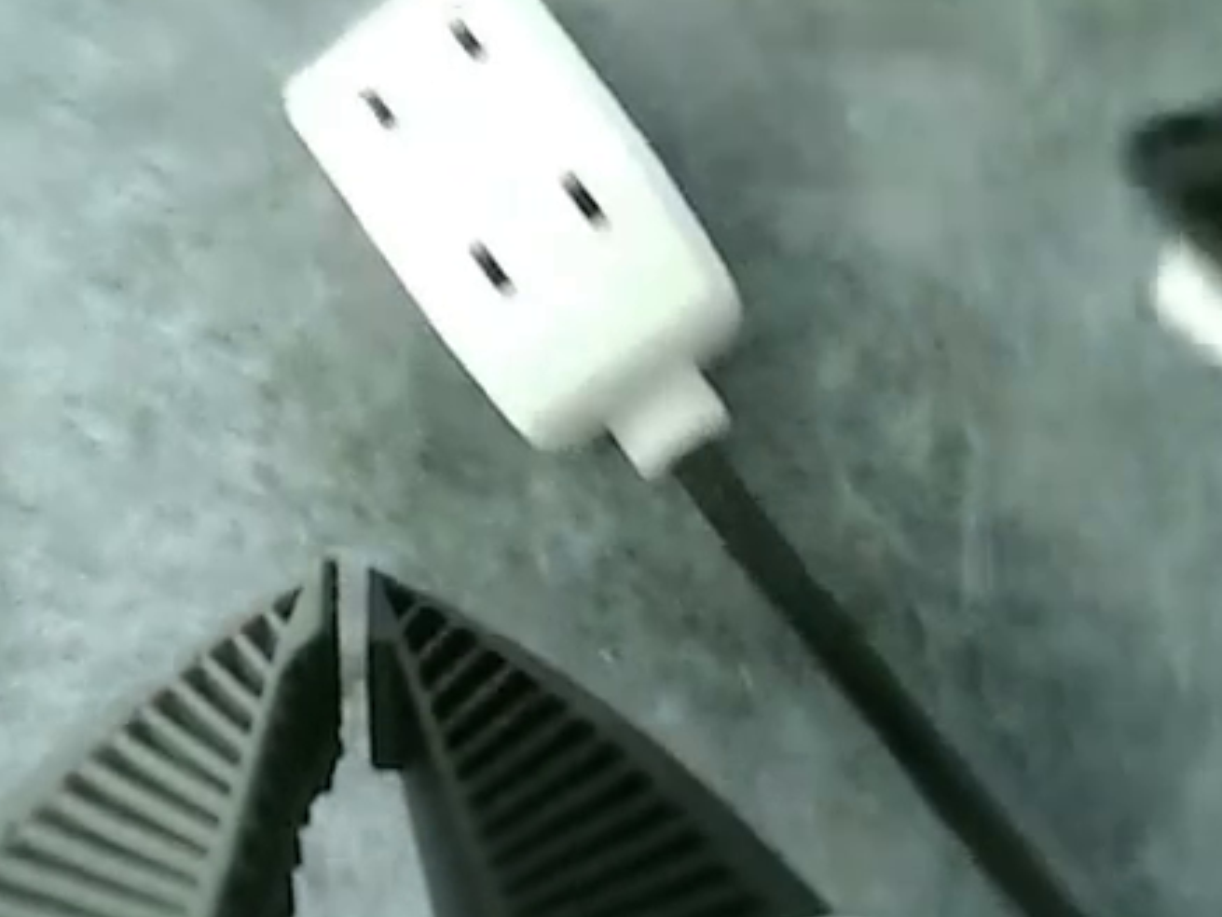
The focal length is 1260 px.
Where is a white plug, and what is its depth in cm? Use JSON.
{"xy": [515, 199], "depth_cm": 13.5}
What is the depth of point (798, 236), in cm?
14.8
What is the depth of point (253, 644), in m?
0.11
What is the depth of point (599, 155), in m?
0.13
